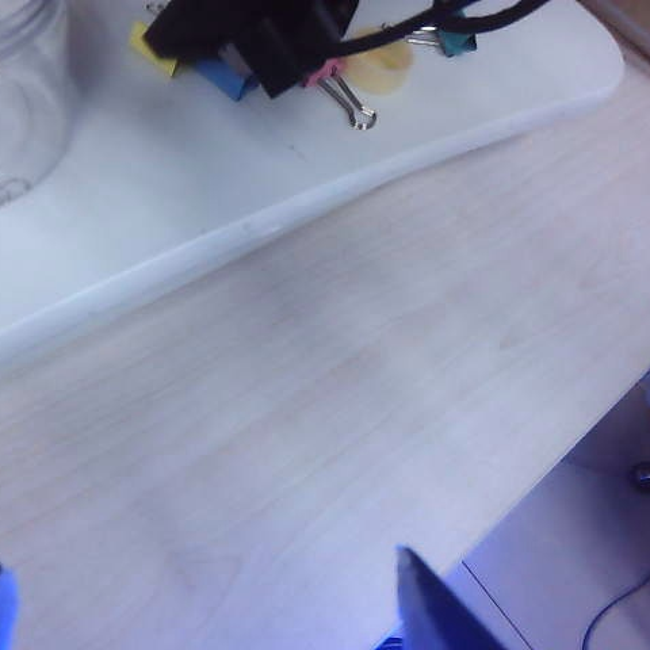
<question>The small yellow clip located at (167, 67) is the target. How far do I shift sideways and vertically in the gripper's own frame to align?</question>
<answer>left 3.4 cm, up 4.8 cm</answer>
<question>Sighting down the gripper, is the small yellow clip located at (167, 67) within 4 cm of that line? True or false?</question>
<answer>false</answer>
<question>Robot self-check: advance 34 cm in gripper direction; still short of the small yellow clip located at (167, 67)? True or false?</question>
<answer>false</answer>
